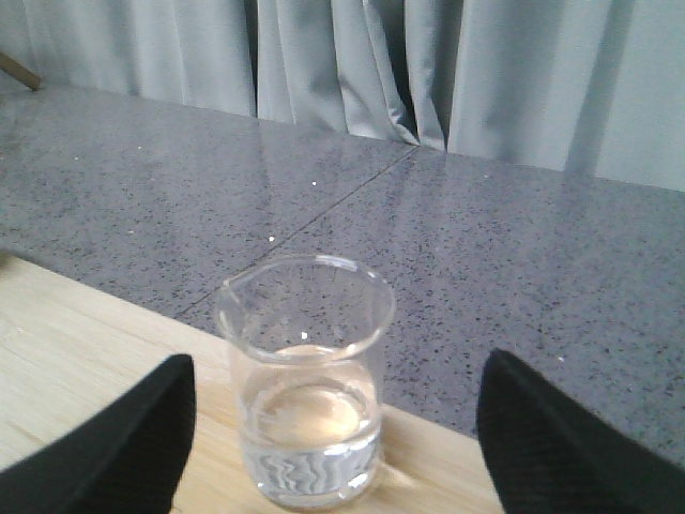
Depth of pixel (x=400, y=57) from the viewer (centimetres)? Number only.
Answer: 48.7
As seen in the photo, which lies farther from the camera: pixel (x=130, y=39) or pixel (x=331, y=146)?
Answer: pixel (x=130, y=39)
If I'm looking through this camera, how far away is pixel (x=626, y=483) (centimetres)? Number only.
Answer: 6.9
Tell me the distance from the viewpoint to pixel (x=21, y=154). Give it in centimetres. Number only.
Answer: 48.1
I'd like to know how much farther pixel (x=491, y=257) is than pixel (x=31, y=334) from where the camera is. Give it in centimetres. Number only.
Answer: 10.2
